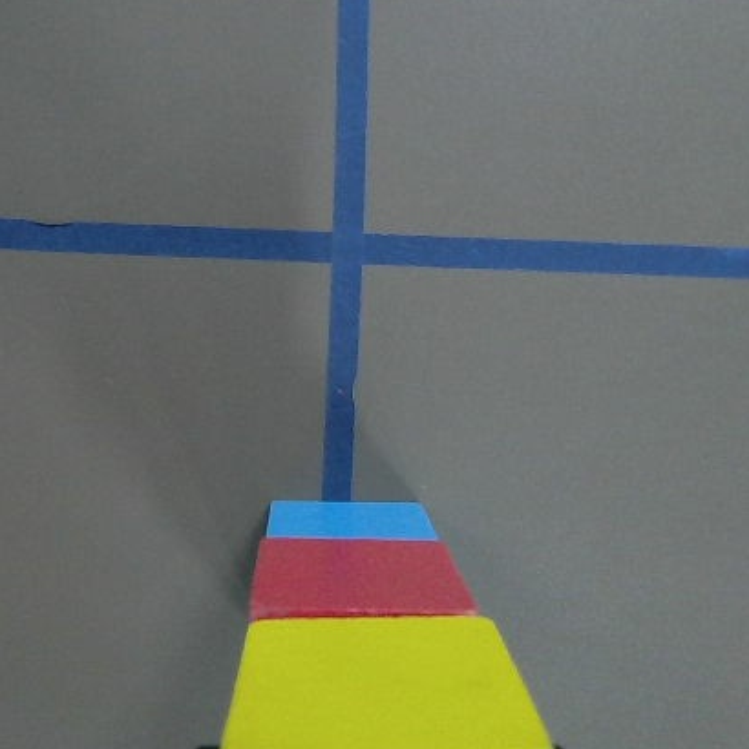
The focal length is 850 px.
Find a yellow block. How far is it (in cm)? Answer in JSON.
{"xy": [331, 689], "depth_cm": 15.2}
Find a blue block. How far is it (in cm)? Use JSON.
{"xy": [388, 521], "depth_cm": 25.3}
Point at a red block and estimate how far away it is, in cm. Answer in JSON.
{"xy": [304, 576], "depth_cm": 20.3}
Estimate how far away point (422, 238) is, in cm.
27.5
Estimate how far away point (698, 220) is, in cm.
27.5
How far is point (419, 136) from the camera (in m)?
0.272
